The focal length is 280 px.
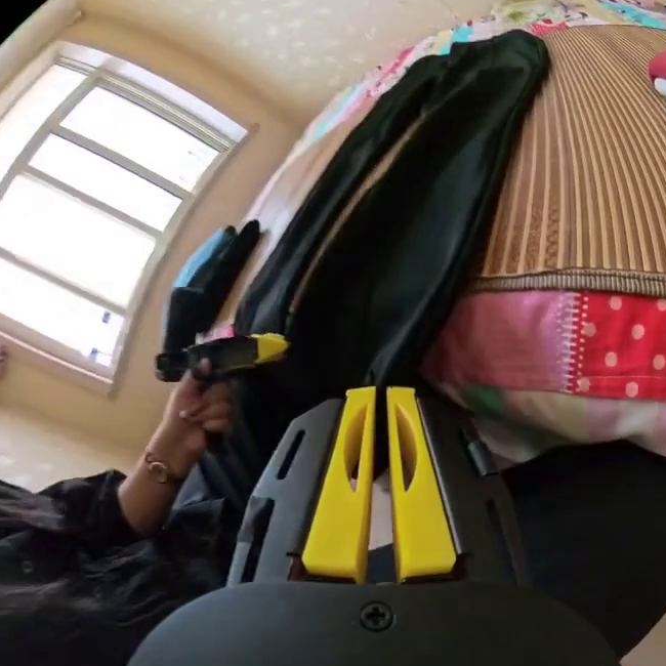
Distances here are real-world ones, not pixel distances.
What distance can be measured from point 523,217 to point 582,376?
0.127m

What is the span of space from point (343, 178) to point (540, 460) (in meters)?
0.505

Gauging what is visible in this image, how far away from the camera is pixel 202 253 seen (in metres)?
0.855

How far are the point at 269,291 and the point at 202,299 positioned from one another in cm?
45.7

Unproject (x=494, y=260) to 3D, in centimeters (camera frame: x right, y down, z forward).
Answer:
(11.3, -5.7, 18.4)

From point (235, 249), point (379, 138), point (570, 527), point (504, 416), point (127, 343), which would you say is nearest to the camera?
point (570, 527)

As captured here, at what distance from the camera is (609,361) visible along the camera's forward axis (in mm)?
112

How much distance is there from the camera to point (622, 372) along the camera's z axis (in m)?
0.105

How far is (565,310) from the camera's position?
0.136 metres

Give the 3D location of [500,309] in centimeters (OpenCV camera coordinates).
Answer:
(11.0, -2.0, 17.0)

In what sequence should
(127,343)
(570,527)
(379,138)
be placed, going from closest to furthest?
(570,527) < (379,138) < (127,343)

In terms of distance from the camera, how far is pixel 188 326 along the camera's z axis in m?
0.867

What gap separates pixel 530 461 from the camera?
6.73 inches

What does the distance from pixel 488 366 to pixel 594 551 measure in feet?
0.491

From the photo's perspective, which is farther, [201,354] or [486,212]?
[201,354]

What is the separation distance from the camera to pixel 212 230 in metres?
1.748

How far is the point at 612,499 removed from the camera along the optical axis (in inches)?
4.03

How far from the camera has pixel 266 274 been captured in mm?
514

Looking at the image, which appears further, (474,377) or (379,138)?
(379,138)

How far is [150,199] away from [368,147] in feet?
6.094

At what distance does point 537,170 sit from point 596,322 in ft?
0.516

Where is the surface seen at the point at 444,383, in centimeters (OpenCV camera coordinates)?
(8.9, 3.9, 21.5)

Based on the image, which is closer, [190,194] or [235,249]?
[235,249]
